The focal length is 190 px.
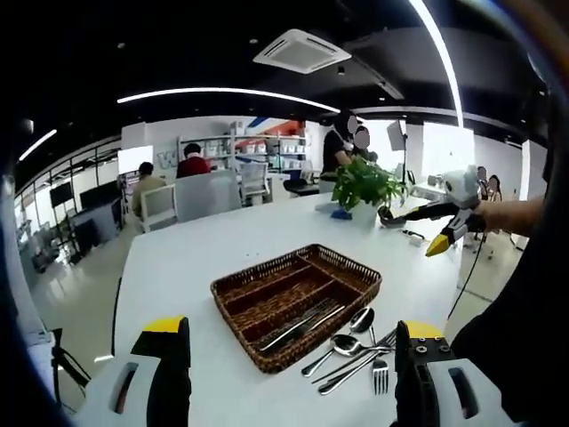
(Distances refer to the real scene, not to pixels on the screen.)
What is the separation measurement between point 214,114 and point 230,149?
122.9 centimetres

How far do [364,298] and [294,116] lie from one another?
7.129 metres

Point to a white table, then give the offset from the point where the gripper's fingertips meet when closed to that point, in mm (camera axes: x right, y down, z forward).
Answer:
[221, 240], offset (-294, -3, 601)

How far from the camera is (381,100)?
13.239 feet

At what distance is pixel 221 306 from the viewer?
329 millimetres

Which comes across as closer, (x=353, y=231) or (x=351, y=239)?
(x=351, y=239)

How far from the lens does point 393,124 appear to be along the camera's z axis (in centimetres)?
181.2

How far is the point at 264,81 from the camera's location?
3.237 m

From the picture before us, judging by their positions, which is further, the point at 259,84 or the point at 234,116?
the point at 234,116

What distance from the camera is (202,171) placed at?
194.0 centimetres

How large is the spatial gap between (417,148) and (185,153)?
5.906 metres

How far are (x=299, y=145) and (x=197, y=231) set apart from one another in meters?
5.994

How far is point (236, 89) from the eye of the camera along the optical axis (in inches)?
128.33

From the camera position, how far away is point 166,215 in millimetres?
1728

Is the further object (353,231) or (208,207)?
(208,207)

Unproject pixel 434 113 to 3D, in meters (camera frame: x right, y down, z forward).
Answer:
(3.898, -3.226, 3.366)

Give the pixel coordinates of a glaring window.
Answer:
(444, 147)

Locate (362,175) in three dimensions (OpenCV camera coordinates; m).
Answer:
(0.312, -0.246, 0.801)

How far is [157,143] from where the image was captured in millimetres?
3682

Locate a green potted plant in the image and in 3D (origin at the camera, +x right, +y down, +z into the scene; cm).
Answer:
[364,185], at (31.6, -19.6, 78.6)
